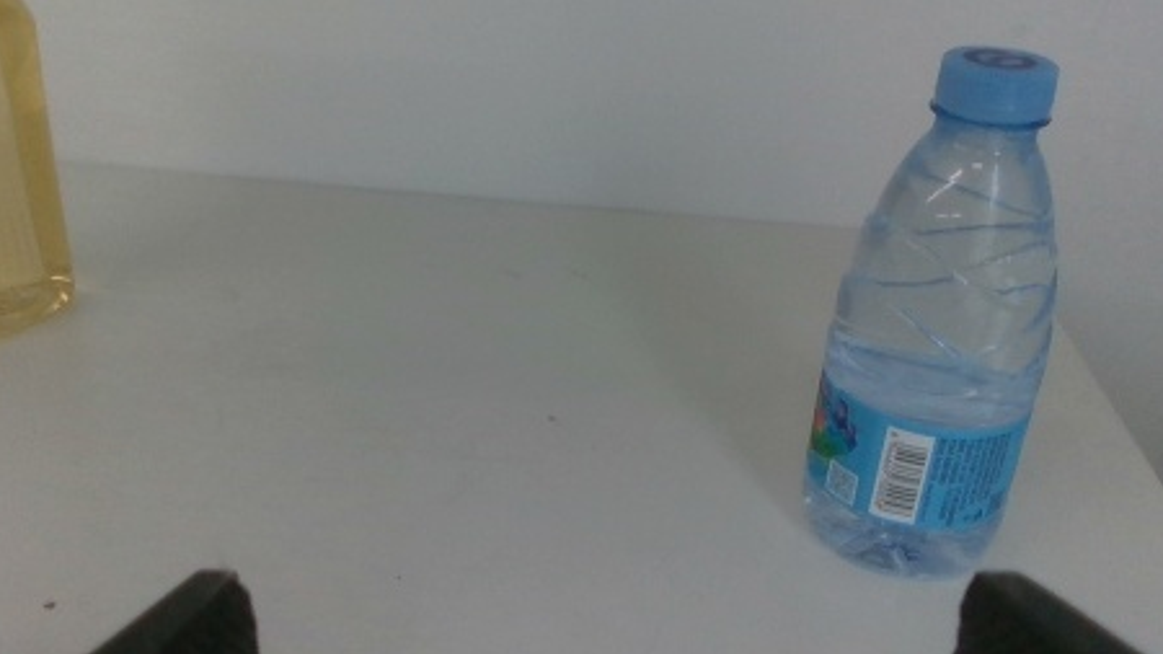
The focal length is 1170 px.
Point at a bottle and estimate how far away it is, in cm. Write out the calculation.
Position in the image: (939, 339)
Endpoints: (884, 572), (1007, 49)
Span in the image = sqrt((1007 - 884)^2 + (572 - 49)^2) = 537 px
Actual span ≈ 16.9 cm
Depth = focal length * actual span / span in the image = 1170 * 16.9 / 537 = 36.8 cm
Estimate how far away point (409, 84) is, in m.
0.634
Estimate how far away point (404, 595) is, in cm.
36.6
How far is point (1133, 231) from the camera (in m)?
0.653
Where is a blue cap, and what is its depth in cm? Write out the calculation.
Position in the image: (996, 81)
Endpoints: (939, 75), (1053, 96)
Span in the image = sqrt((1053 - 939)^2 + (96 - 75)^2) = 116 px
Actual span ≈ 3.0 cm
Depth = focal length * actual span / span in the image = 1170 * 3.0 / 116 = 30.3 cm
